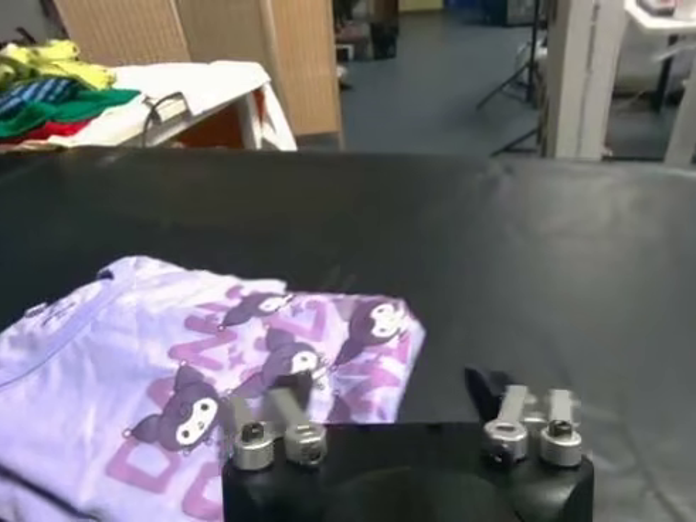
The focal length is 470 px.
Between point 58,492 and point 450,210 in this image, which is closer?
point 58,492

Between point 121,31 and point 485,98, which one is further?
point 485,98

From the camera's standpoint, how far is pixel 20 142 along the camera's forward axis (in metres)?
0.807

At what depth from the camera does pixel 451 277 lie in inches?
14.78

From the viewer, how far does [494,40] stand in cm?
486.3

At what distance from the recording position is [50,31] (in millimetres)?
3884

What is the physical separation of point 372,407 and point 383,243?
213mm

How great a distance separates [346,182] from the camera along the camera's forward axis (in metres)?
0.542

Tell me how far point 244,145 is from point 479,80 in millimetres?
3009

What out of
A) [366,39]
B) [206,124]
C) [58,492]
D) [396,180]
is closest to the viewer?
[58,492]

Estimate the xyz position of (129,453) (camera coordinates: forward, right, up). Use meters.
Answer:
(0.248, -0.115, -0.101)

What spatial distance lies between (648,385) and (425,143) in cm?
263.2

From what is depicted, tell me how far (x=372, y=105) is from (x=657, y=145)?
6.298ft

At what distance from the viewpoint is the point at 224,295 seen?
32.1cm

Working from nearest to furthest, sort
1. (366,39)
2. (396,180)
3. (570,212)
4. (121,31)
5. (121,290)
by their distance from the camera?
(121,290)
(570,212)
(396,180)
(121,31)
(366,39)

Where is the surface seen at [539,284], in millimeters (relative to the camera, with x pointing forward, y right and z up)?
(352, 148, -18)

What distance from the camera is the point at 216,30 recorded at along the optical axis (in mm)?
2191

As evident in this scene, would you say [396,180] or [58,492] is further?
[396,180]

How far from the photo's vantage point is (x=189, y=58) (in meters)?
2.341

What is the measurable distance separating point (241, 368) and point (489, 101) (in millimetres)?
3400

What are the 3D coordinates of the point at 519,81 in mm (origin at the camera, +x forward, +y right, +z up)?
(3487, 1303, 1357)

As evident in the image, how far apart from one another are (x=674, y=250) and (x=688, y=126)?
1114 mm

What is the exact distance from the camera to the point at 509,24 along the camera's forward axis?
5.475 metres
